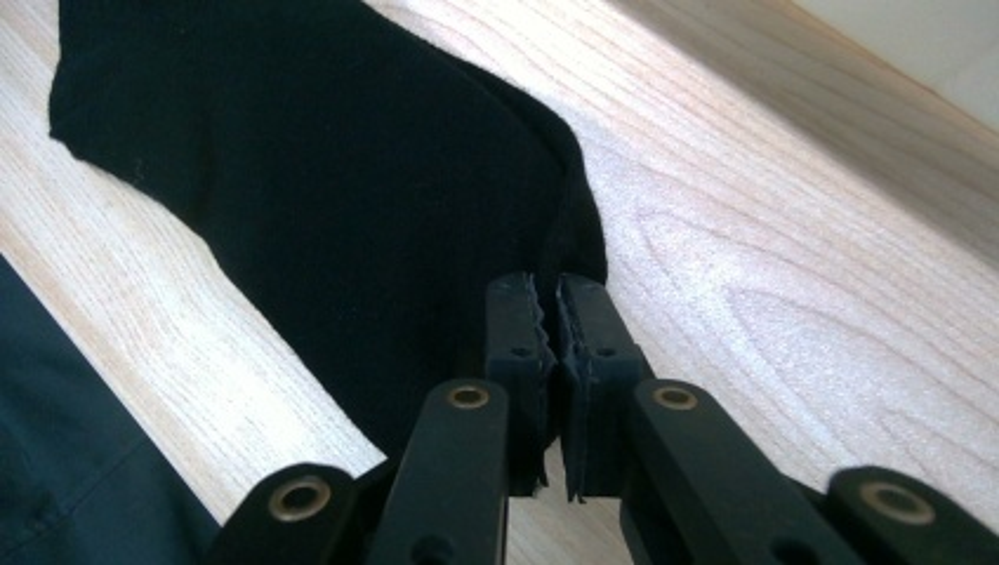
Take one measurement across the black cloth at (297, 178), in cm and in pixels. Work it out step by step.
Actual span ≈ 8.0 cm
Opposite edges: (219, 261), (425, 44)
Span in pixels = sqrt((425 - 219)^2 + (261 - 44)^2) = 299 px
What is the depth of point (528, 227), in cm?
10.7
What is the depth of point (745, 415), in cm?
11.6
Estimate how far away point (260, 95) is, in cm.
13.4
